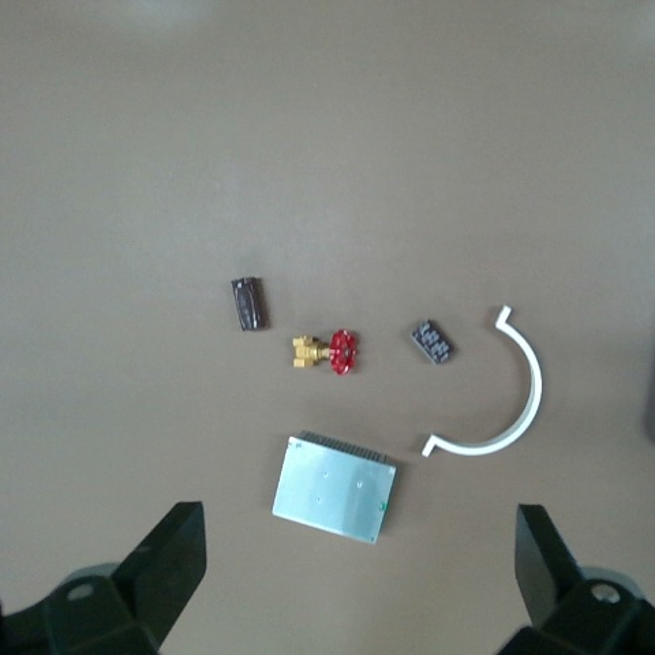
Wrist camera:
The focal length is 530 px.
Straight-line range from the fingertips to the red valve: 17 in.
